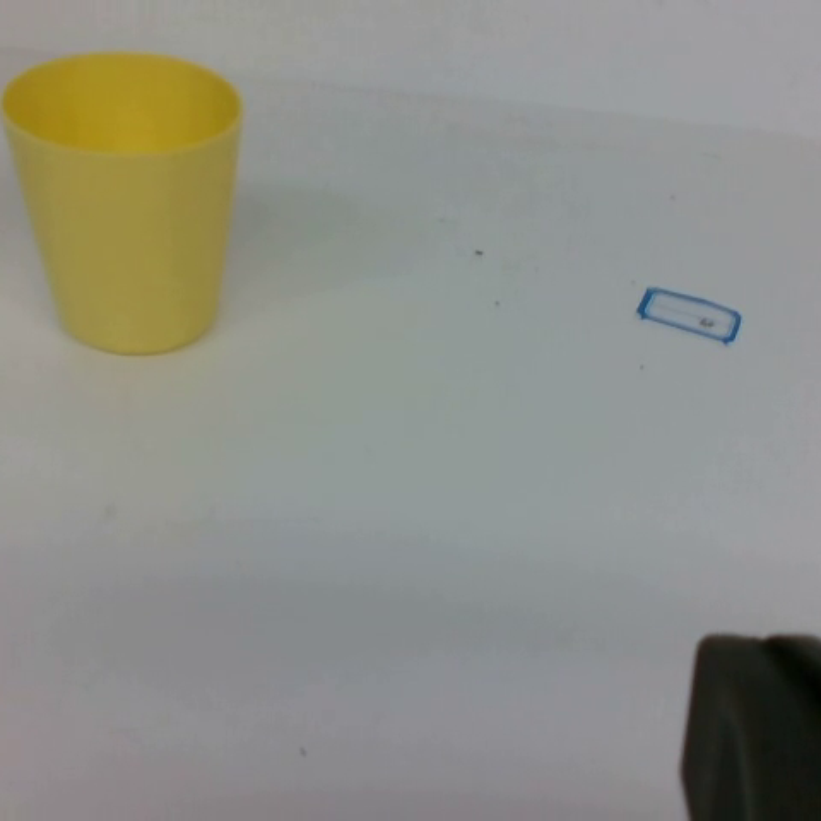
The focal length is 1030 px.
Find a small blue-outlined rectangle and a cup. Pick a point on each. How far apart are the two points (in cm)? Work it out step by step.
Small blue-outlined rectangle: at (683, 312), depth ≈ 42.0 cm
Cup: at (125, 141), depth ≈ 38.4 cm
Difference across the image ≈ 22.6 cm
Depth difference = 42.0 − 38.4 = 3.6 cm
Distance = √(difference across the image² + depth difference²) = √(22.6² + 3.6²) = 22.9 cm
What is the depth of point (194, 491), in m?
0.328
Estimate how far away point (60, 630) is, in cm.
28.7
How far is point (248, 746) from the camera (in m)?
0.266
